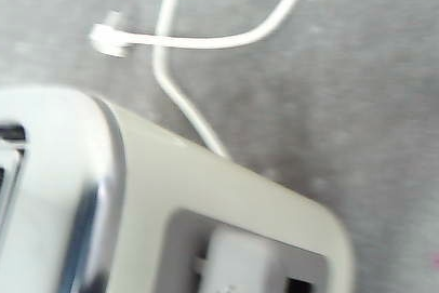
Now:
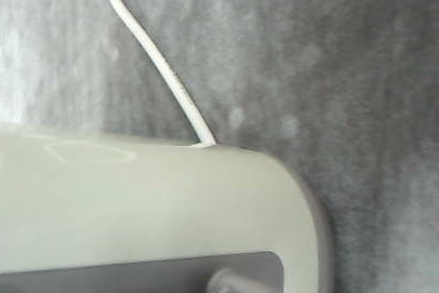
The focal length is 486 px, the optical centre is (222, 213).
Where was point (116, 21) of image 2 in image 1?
[157, 91]
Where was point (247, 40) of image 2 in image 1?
[285, 121]
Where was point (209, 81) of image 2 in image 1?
[246, 147]
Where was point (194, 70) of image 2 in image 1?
[232, 137]
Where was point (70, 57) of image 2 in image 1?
hidden
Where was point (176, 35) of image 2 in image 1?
[218, 109]
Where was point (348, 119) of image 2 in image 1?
[367, 183]
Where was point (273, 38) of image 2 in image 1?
[308, 122]
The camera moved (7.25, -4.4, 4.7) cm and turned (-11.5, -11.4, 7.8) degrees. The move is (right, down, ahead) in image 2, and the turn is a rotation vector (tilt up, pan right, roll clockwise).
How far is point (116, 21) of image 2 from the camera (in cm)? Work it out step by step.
Match in image 1: (157, 91)
Lens distortion: small
Without the rotation = (157, 91) rotated by (11.5, 11.4, -7.8) degrees = (229, -14)
Parallax in x = 229 - 116 = 113 px
Pixels from centre = 229 - 222 = 7 px
Depth = (focal length * move right - pixels from centre * move ahead) / parallax = (486 * 7.25 - 7 * 4.7) / 113 = (3523.5 - 32.9) / 113 = 3490.6 / 113 = 30.9 cm
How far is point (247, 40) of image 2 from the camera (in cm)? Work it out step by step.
Match in image 1: (285, 121)
Lens distortion: small
Without the rotation = (285, 121) rotated by (11.5, 11.4, -7.8) degrees = (373, -8)
Parallax in x = 373 - 247 = 126 px
Pixels from centre = 373 - 222 = 151 px
Depth = (focal length * move right - pixels from centre * move ahead) / parallax = (486 * 7.25 - 151 * 4.7) / 126 = (3523.5 - 709.7) / 126 = 2813.8 / 126 = 22.3 cm
